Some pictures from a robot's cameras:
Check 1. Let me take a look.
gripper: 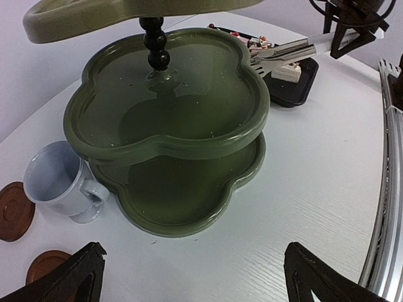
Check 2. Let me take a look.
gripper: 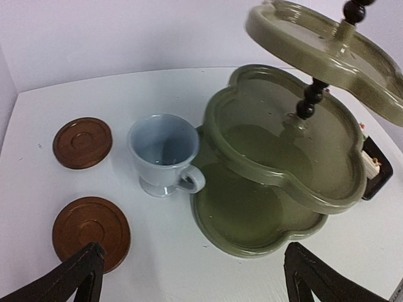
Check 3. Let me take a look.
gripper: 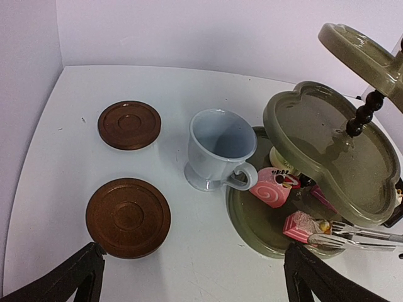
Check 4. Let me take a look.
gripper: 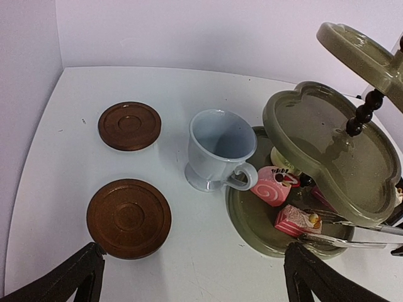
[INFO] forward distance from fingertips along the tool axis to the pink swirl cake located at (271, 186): 7.0 inches
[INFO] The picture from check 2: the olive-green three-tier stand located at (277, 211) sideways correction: 5.1 inches right
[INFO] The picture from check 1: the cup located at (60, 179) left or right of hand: Left
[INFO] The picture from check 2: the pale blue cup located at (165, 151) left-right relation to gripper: Left
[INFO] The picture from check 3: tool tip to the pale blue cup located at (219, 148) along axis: 8.8 inches
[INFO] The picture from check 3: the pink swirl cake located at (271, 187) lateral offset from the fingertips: 4.2 inches right
